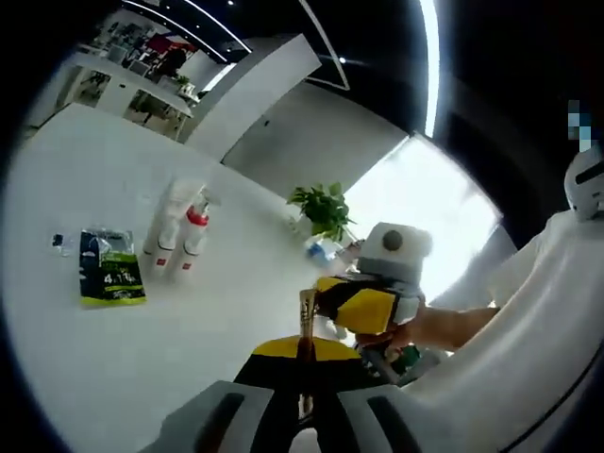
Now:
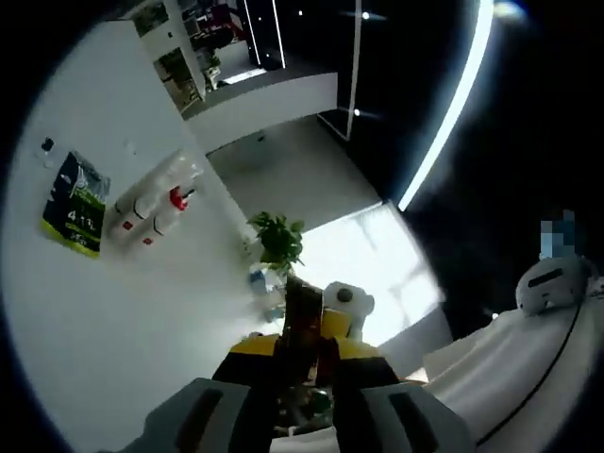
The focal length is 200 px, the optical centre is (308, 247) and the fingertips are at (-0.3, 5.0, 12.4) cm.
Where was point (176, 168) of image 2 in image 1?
[179, 193]
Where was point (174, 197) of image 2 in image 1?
[192, 217]
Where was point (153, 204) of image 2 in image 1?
[174, 233]
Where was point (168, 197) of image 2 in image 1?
[187, 220]
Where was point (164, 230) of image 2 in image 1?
[196, 250]
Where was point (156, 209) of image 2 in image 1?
[180, 235]
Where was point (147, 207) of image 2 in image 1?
[170, 238]
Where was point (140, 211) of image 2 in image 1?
[165, 245]
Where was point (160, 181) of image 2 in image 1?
[170, 211]
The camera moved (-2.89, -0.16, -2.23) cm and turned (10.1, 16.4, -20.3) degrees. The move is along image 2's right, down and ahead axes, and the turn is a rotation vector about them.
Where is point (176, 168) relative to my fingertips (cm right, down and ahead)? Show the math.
Same point in image 1: (179, 193)
Lens distortion: too large to triangulate
Estimated depth ~ 21.2 cm
Right of the camera ~ -18.0 cm
Down from the camera ~ -10.7 cm
Offset = (right, down, depth) - fingertips = (-18.0, -10.7, 21.2) - (-0.3, 5.0, 12.4) = (-17.7, -15.7, 8.8) cm
Between the fingers? no
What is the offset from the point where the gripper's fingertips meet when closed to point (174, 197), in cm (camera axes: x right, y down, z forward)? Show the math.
Same point in image 1: (192, 217)
Lens distortion: too large to triangulate
Estimated depth ~ 24.9 cm
Right of the camera ~ -20.6 cm
Down from the camera ~ -7.6 cm
Offset = (right, down, depth) - fingertips = (-20.6, -7.6, 24.9) - (-0.3, 5.0, 12.4) = (-20.3, -12.6, 12.5) cm
Between the fingers? no
